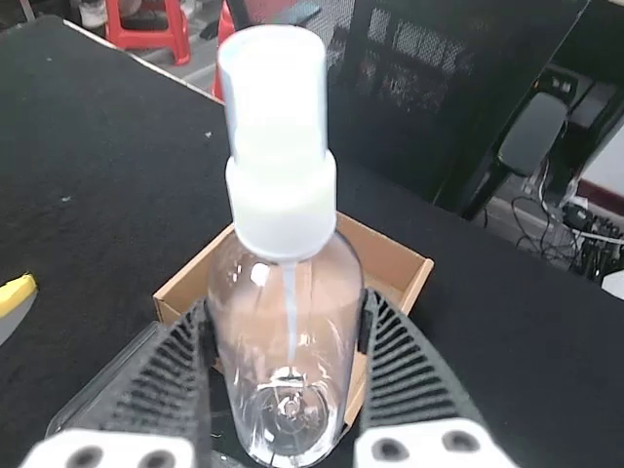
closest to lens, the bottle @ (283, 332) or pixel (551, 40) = The bottle @ (283, 332).
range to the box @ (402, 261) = 14.1 in.
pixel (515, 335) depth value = 14.3 in.
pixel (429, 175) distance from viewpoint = 25.9 in.
